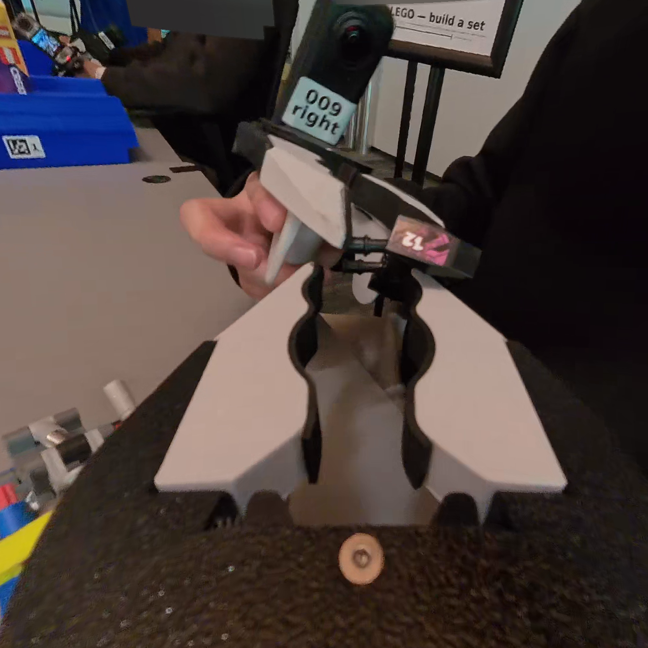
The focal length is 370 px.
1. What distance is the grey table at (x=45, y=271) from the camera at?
about 32.9 centimeters
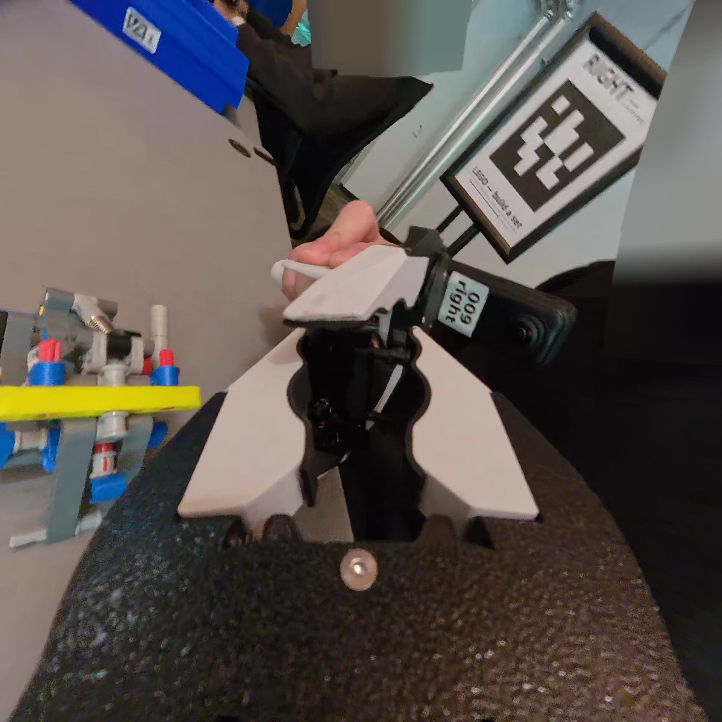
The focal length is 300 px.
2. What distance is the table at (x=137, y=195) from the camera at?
about 25.5 centimeters
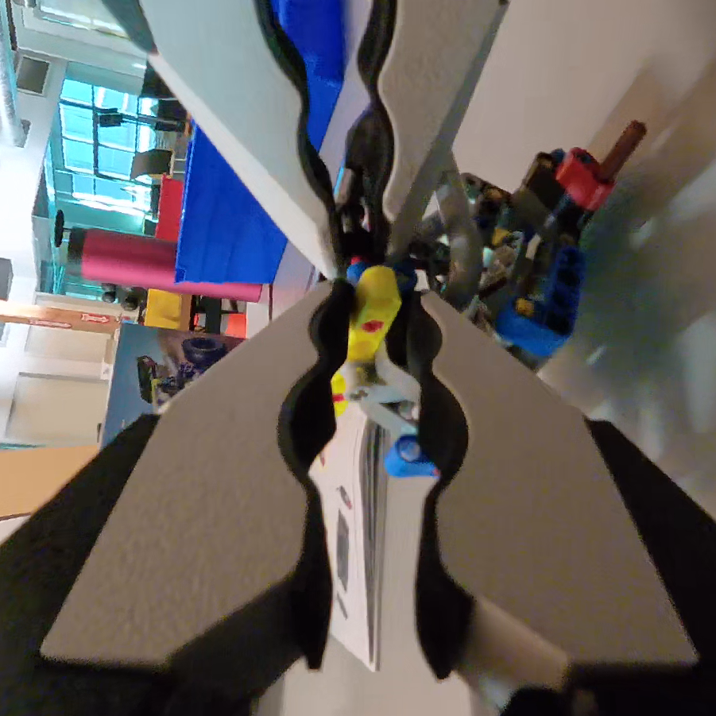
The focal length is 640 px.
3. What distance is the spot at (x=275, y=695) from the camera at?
about 47.5 centimeters
